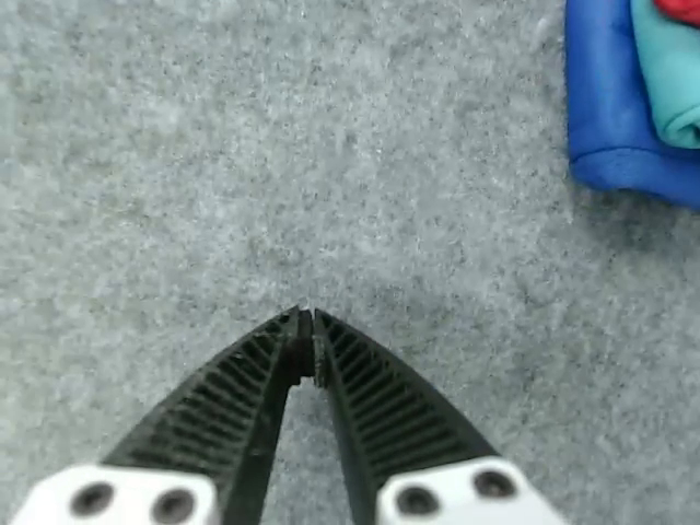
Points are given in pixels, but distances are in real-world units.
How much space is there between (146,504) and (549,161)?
0.137 metres

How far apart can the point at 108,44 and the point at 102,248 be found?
0.059m

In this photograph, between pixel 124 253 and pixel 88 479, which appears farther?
pixel 124 253

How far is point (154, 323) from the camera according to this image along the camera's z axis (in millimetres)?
138

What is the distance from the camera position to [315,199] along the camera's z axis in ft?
0.474

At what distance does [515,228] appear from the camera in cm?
14.9

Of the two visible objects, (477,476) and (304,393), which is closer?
(477,476)

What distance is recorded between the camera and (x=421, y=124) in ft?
0.487

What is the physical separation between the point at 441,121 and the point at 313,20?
4.9 centimetres

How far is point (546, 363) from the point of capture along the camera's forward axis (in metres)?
0.146

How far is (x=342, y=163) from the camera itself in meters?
0.146

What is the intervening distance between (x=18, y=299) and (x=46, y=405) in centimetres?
3.0

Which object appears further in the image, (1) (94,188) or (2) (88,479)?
(1) (94,188)

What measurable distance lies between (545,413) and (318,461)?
6.7 cm

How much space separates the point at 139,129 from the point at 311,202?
5.3cm

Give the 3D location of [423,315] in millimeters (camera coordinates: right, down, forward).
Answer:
(23, 17, 144)

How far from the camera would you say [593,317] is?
0.148 m

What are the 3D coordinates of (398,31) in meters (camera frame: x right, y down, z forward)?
(0.016, -0.068, 0.150)

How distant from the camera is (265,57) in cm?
14.6

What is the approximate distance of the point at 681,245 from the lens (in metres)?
0.152

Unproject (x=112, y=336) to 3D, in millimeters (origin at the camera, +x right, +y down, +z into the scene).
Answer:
(-64, 22, 137)
